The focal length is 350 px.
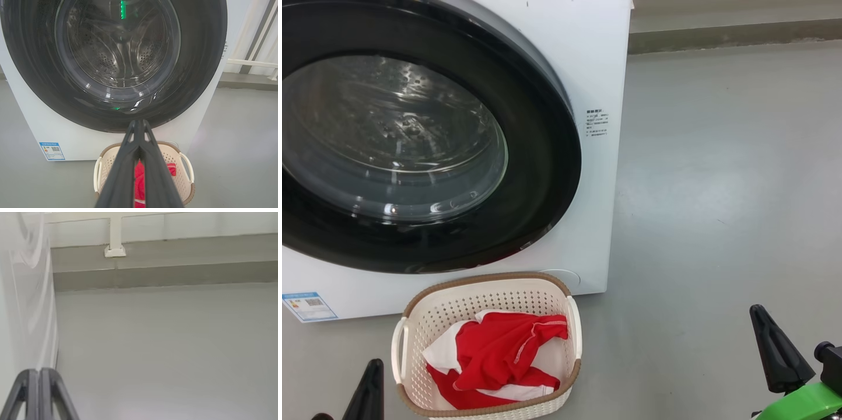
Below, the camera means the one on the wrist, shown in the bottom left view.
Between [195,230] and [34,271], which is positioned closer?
[34,271]

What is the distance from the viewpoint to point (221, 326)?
104.3 centimetres

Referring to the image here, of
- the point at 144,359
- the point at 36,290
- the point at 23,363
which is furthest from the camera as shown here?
the point at 144,359

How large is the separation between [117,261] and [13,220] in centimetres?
87.2

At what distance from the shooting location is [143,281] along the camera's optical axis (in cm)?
126.1

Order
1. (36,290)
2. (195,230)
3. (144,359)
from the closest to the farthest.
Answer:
(36,290) < (144,359) < (195,230)

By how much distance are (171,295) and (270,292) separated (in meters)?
0.283

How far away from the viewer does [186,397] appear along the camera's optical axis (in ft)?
2.595

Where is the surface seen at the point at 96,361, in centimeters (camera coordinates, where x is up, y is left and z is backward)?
(-11.4, 10.4, -88.8)

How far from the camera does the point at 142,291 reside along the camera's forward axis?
1239 millimetres

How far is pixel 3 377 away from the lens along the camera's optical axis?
42.8 cm

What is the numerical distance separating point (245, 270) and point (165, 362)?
0.515 meters

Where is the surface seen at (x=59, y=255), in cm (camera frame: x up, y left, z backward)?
(24.2, 30.7, -136.8)

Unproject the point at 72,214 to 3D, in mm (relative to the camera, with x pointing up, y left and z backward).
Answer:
(371, 238, -1289)

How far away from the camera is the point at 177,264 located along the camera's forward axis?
49.75 inches

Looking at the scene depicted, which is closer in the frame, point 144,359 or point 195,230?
point 144,359

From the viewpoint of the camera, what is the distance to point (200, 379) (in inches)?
33.30

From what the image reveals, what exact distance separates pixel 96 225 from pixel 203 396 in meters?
0.856

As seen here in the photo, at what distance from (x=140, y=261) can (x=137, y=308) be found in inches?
9.01

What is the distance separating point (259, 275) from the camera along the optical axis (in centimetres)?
127.7

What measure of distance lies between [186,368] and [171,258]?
1.726 feet

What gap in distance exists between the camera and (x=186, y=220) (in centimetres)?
142.7
